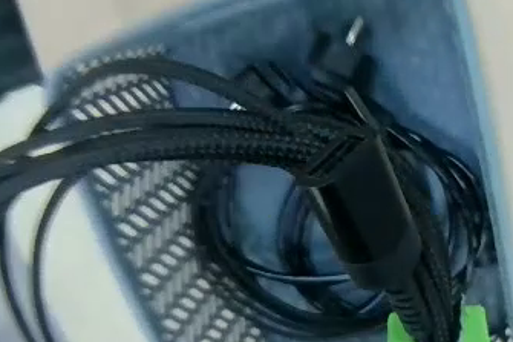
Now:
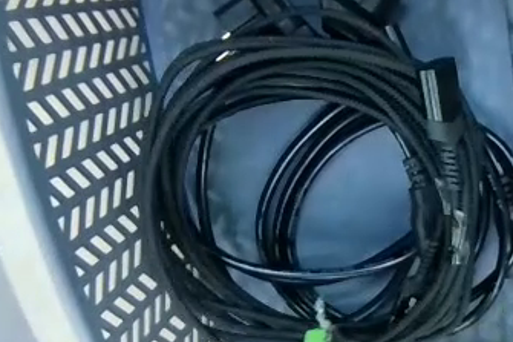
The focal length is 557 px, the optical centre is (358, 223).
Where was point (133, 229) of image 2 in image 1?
[182, 254]
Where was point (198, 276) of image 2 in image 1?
[233, 286]
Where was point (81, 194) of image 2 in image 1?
[142, 232]
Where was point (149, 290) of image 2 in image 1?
[198, 300]
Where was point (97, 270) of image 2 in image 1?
[159, 289]
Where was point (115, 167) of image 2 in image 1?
[165, 208]
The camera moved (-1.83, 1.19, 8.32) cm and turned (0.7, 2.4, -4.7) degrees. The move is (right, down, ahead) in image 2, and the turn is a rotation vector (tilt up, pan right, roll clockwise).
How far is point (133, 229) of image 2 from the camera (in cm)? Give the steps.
Same point in image 1: (182, 254)
Lens distortion: too large to triangulate
Depth by eye ≈ 28.1 cm
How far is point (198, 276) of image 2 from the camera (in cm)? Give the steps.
Same point in image 1: (233, 286)
Lens distortion: too large to triangulate
Depth by eye ≈ 31.0 cm
